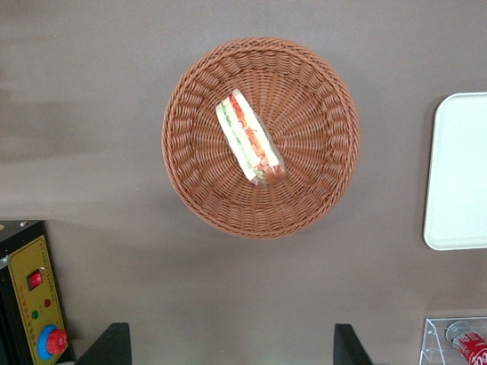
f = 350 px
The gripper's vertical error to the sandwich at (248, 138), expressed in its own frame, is 11 cm up.
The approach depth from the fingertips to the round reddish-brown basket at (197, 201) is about 39 cm.
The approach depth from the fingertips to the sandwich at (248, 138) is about 33 cm.
